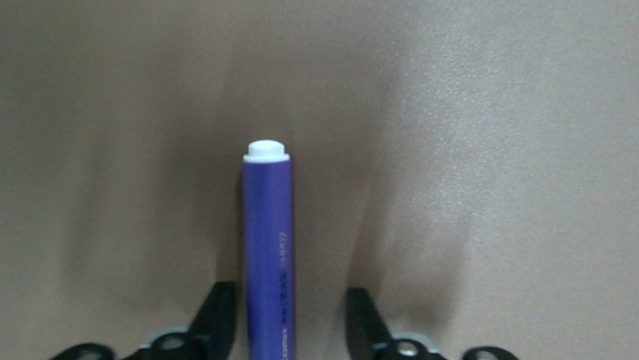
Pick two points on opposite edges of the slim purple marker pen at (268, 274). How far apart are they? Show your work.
Actual size ≈ 1.5 cm
Edge pixels: (246, 275), (292, 274)
Apparent size = sqrt((292 - 246)^2 + (275 - 274)^2) = 46 px
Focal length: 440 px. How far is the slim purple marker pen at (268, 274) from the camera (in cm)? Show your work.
Distance = focal length * actual size / apparent size = 440 * 1.5 / 46 = 14.3 cm
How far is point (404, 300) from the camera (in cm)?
15.1
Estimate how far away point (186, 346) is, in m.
0.117
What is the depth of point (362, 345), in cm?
12.6
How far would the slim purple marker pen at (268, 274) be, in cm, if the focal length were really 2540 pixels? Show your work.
Distance = focal length * actual size / apparent size = 2540 * 1.5 / 46 = 82.8 cm
